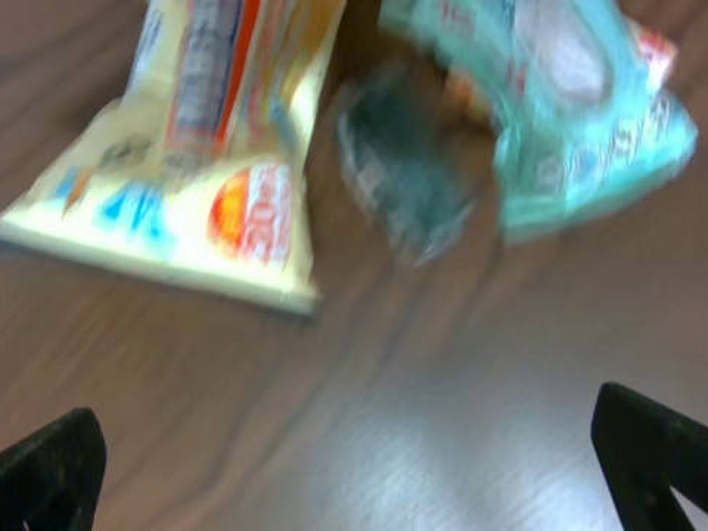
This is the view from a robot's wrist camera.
Input: depth of the spot at (481, 213)
Report lengths in cm. Answer in JSON.
Output: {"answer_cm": 22.9}
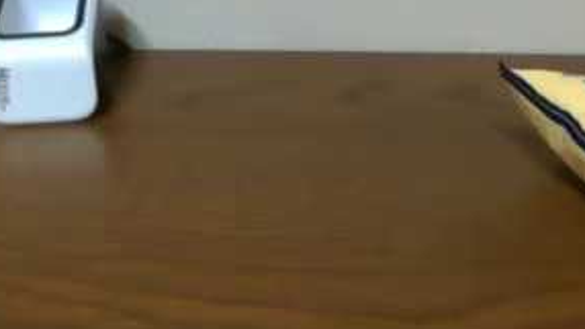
Input: depth of the spot at (538, 172)
Report lengths in cm. Answer in JSON.
Output: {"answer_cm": 44.4}
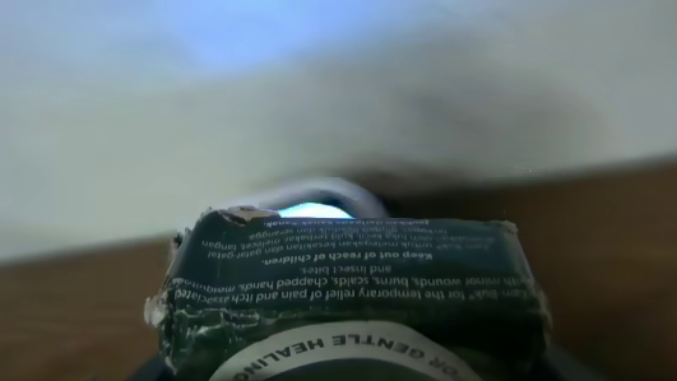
Input: depth of the spot at (477, 83)
Report lengths in cm. Answer in JSON.
Output: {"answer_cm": 18.9}
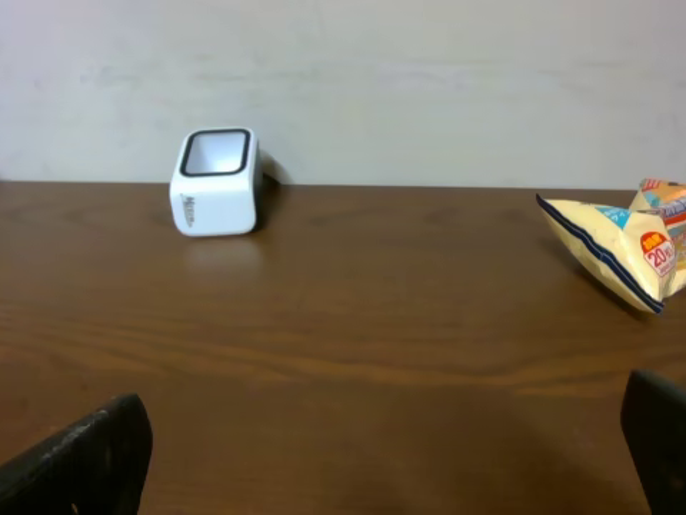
Input: depth of the spot at (36, 159)
Report lengths in cm. Answer in JSON.
Output: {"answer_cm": 68.8}
